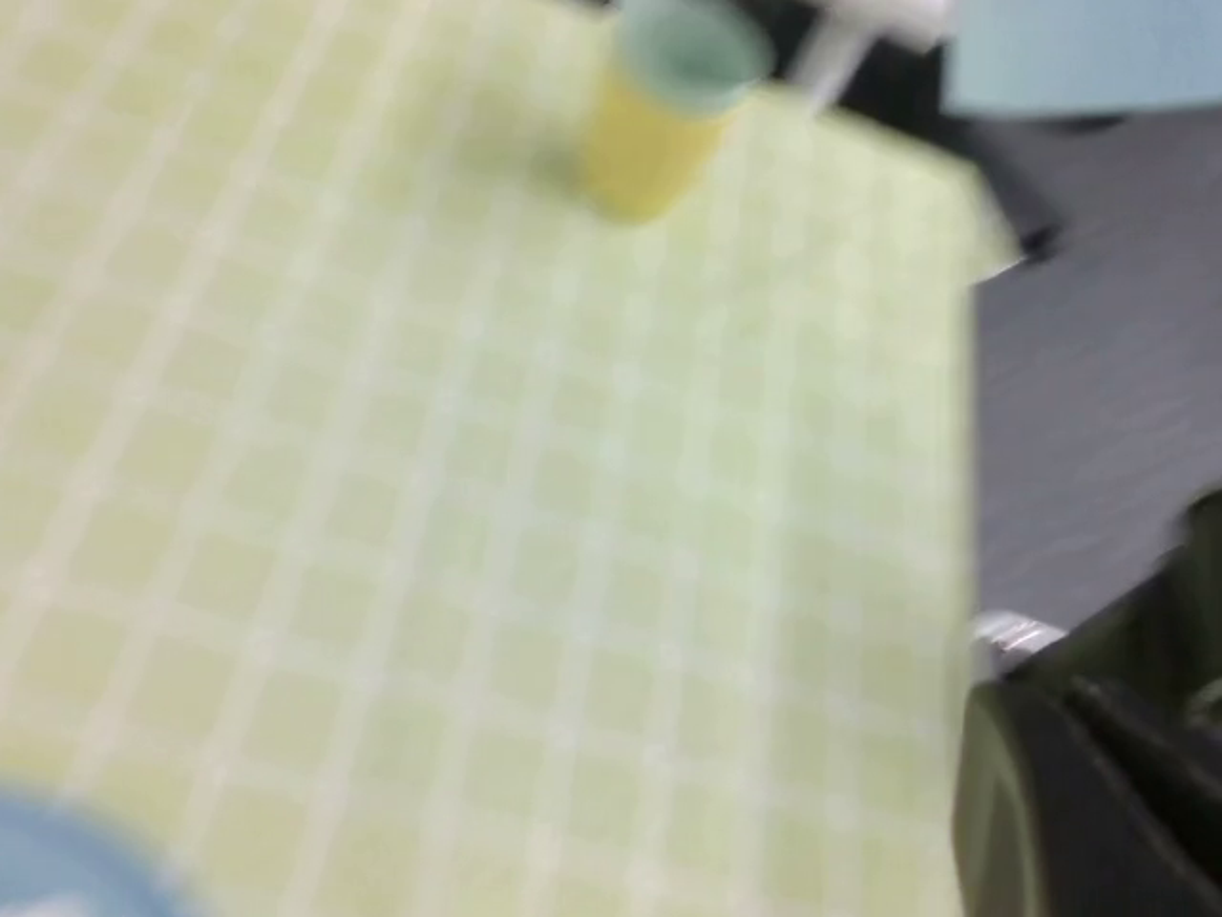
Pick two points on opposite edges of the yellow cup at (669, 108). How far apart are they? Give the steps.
True size ≈ 7.1 cm
Endpoints: (598, 86), (726, 126)
Size in pixels = sqrt((726 - 598)^2 + (126 - 86)^2) = 134 px
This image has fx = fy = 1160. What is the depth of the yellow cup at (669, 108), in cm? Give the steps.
Depth = focal length * true size / size in pixels = 1160 * 7.1 / 134 = 61.5 cm
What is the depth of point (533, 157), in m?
0.686
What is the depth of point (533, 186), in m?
0.670
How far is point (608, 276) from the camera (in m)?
0.644
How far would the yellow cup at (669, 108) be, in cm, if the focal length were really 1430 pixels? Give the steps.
Depth = focal length * true size / size in pixels = 1430 * 7.1 / 134 = 75.8 cm
